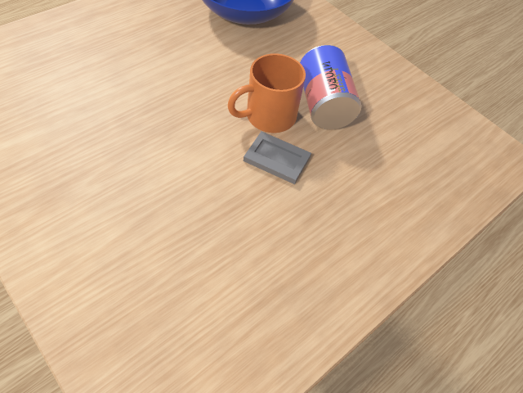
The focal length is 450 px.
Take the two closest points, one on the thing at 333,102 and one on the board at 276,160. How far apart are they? 4.9 cm
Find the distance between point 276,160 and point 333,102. 11.2 cm
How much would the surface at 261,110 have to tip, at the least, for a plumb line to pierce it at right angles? 90 degrees
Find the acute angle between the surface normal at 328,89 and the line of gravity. 27 degrees
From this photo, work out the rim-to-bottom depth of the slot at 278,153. 0.4 cm
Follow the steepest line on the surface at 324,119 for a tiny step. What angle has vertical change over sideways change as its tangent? 90 degrees
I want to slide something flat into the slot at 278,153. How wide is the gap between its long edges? 2.8 cm
